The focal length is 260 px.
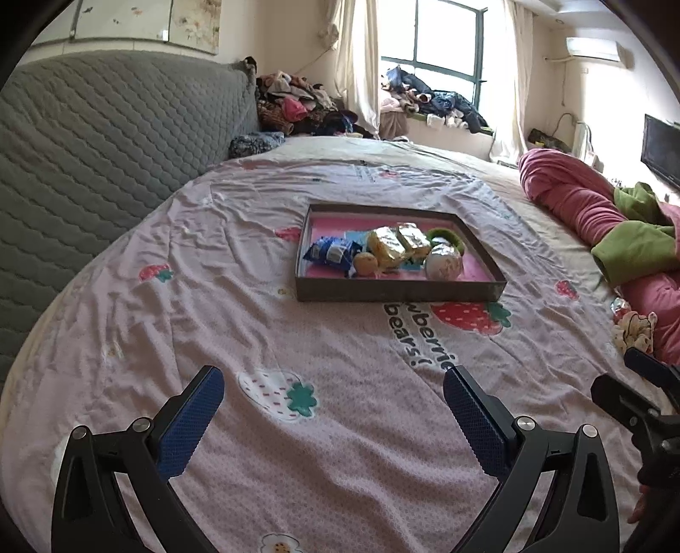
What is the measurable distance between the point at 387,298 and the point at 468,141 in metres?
2.995

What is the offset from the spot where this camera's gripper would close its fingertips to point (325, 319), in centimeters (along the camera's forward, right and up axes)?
(17.8, -1.2, 0.2)

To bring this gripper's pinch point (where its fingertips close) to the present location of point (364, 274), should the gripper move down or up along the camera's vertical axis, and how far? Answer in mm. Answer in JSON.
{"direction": "up", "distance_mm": 59}

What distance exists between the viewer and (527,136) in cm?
205.1

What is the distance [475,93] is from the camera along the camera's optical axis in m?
2.366

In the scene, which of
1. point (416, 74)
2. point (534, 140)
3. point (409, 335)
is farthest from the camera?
point (416, 74)

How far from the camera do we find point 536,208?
72.1 cm

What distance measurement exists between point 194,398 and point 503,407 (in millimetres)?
112

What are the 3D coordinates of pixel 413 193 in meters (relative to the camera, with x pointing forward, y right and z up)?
(0.612, 0.194, 0.246)

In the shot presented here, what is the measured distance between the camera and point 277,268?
383 millimetres

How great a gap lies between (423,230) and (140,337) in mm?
498

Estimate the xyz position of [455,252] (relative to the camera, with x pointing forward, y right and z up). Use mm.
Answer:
(337, 166, 55)

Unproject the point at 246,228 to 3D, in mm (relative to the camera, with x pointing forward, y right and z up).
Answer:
(465, -170, 119)

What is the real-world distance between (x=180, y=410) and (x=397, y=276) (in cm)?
33.6

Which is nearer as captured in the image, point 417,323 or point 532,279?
point 417,323

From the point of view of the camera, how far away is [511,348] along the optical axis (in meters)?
0.264

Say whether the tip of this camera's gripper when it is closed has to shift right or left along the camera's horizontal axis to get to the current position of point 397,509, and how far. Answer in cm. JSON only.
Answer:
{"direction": "right", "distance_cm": 4.5}

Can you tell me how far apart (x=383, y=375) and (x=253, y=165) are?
816mm

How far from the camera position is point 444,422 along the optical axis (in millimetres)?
200

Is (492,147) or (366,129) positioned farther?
(492,147)

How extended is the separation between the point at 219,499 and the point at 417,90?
11.045 feet

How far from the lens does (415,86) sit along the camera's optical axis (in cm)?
221.5

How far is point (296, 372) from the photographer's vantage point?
0.810 feet

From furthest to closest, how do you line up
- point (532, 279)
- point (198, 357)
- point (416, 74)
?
point (416, 74), point (532, 279), point (198, 357)

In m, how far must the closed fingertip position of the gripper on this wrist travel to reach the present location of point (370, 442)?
0.110

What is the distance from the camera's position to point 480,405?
7.9 cm

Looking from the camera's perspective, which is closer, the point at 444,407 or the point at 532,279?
the point at 444,407
